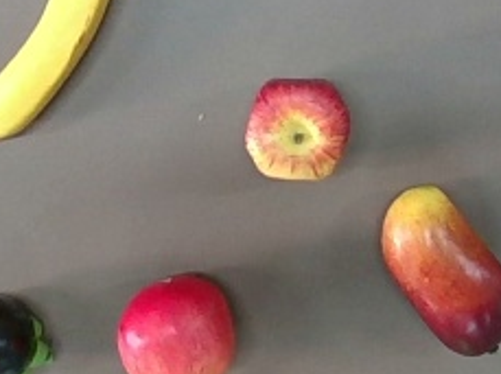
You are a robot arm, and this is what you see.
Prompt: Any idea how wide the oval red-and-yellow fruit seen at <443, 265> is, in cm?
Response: ~6.0 centimetres

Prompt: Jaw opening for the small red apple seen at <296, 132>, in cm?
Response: ~6.3 centimetres

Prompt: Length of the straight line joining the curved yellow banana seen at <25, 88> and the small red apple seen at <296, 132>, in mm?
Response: ~177 millimetres

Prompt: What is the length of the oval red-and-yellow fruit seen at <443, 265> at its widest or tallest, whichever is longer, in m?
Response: ~0.115 metres

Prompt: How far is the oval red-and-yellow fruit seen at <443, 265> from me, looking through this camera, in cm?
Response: ~54.1 centimetres

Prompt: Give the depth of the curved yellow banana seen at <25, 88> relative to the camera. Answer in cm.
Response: ~54.1 centimetres

